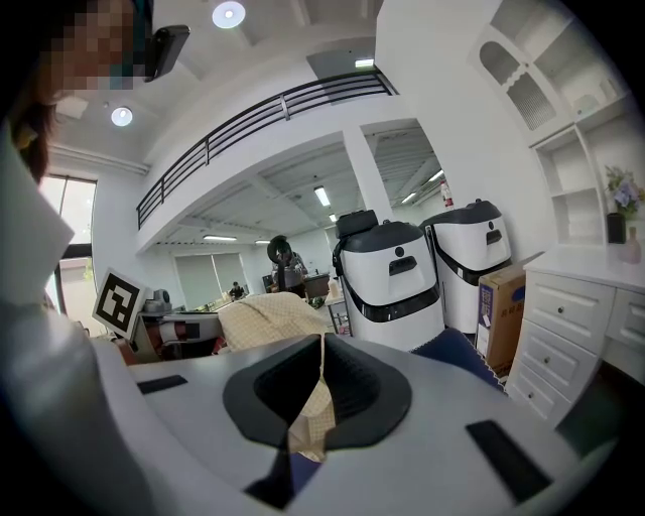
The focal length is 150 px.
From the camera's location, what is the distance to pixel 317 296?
158.81 inches

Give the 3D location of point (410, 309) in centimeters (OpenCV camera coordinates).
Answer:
(46.4, 27.3, 72.9)

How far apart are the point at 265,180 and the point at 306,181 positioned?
2.957ft

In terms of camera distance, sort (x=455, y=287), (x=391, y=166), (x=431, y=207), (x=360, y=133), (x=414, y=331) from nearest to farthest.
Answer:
(x=414, y=331), (x=455, y=287), (x=360, y=133), (x=391, y=166), (x=431, y=207)

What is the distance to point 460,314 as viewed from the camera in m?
0.77

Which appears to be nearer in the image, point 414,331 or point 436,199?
point 414,331

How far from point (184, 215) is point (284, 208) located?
2.47 metres

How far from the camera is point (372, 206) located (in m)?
1.48

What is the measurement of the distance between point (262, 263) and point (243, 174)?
4505 mm

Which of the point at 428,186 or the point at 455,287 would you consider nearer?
the point at 455,287

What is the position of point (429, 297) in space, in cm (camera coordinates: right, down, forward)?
(59.6, 21.9, 74.4)

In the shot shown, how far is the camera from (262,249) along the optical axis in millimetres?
5787

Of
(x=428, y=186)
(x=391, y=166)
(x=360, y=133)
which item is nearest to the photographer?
(x=360, y=133)

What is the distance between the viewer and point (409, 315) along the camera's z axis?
727 mm

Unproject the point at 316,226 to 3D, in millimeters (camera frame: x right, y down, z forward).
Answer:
(-241, -1146, 5258)

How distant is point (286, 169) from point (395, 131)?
5.893ft

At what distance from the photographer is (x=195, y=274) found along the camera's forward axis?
166.57 inches

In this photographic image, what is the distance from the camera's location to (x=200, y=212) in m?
2.65

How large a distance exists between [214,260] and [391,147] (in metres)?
6.37

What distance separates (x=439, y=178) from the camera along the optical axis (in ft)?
11.42

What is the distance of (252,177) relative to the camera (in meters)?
2.05

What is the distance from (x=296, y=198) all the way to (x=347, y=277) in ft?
10.47

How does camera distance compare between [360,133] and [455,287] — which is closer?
[455,287]
